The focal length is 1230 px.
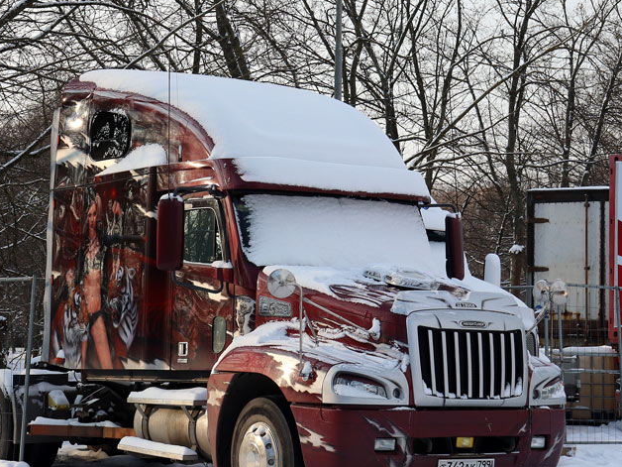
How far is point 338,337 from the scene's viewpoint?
958 centimetres

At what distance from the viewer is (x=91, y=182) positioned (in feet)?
40.2

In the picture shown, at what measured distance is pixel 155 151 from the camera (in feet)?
37.4

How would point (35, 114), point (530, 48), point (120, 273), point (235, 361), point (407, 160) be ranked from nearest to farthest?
point (235, 361) < point (120, 273) < point (35, 114) < point (407, 160) < point (530, 48)

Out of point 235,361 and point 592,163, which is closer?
point 235,361

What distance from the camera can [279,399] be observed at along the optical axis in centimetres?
950

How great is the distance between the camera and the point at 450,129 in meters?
24.8

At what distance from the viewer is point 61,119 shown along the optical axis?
12931 mm

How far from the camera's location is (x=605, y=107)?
3653 cm

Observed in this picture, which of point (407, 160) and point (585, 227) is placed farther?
point (407, 160)

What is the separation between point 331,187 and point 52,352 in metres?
3.85

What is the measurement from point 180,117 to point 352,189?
171cm

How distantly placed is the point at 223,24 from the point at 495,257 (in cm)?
1158

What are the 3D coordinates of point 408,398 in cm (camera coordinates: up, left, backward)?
(-121, -72, -916)

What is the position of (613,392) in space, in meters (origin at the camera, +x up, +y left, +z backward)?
(-2.19, -4.18, -17.27)

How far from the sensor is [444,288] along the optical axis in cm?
993

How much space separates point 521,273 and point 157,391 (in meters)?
12.4

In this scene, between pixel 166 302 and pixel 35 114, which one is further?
pixel 35 114

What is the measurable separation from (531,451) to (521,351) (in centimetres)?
78

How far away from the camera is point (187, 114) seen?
11.1 metres

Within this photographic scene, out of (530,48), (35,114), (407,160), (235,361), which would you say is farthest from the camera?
(530,48)

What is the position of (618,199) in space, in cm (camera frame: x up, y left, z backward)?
(49, -443, -1794)

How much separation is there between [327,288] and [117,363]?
2.82 meters
